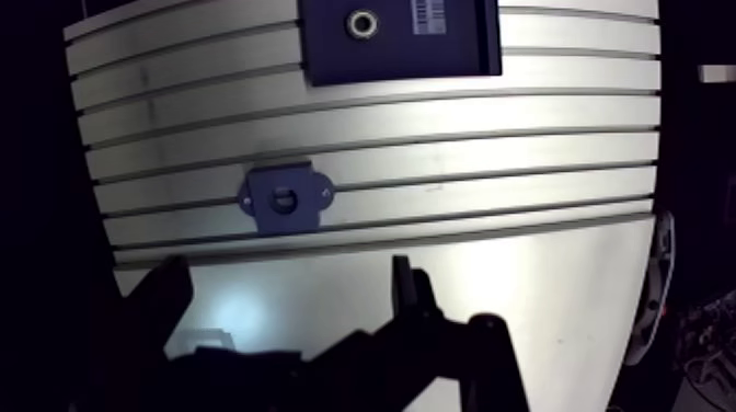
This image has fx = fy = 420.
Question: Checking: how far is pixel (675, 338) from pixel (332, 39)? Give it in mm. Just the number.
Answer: 2202

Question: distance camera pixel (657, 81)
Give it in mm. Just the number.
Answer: 445

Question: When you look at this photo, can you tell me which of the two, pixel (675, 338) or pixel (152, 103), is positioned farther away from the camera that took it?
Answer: pixel (675, 338)

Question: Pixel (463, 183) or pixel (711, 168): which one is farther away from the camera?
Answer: pixel (711, 168)

